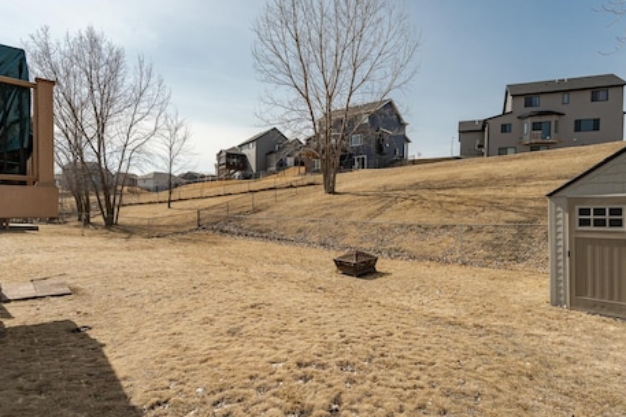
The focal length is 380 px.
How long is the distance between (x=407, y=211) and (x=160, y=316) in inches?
530

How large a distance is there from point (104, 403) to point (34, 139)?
303 centimetres

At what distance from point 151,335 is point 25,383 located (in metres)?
1.74

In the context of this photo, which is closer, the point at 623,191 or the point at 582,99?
the point at 623,191

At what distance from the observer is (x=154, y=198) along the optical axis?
5010 cm

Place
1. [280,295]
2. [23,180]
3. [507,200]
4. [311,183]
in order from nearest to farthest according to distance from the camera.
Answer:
[23,180] < [280,295] < [507,200] < [311,183]

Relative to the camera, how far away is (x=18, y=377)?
14.6ft

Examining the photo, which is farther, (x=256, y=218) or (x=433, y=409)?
(x=256, y=218)

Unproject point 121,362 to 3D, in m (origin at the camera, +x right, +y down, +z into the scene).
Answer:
(-2.46, 1.98, 4.88)

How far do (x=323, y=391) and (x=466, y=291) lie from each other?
5860 mm

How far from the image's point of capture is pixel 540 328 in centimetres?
629

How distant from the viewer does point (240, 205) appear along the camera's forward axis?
27.8 metres

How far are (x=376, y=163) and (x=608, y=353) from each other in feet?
133

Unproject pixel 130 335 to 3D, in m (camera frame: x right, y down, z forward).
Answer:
(-2.83, 1.98, 5.91)

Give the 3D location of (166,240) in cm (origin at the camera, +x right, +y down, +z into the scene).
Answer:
(-762, 169, 1973)

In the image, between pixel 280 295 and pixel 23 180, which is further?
pixel 280 295

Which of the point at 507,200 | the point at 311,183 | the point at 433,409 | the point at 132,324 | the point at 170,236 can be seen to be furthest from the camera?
the point at 311,183

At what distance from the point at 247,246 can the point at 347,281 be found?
799cm

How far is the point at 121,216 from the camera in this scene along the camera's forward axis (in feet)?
121

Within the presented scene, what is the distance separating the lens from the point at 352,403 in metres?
3.83

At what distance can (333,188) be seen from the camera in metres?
25.3

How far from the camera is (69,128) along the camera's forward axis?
27982mm

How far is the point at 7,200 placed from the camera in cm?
416
